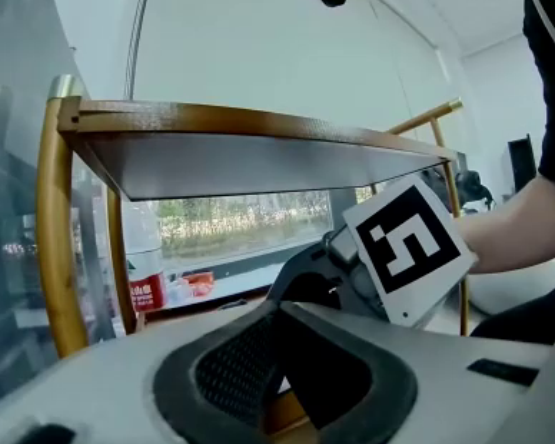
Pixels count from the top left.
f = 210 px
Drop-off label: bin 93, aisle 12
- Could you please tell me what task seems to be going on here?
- Possibly handling something near a rack; it's unclear
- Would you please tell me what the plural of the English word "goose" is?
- Geese
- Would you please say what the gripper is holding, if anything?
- Nothing clearly visible
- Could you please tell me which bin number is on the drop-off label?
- Bin 93
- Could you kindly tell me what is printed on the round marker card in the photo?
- The card is square, with a black-and-white pattern
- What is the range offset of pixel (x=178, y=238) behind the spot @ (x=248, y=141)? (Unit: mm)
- 619 mm.
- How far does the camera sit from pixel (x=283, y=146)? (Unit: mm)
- 179 mm.
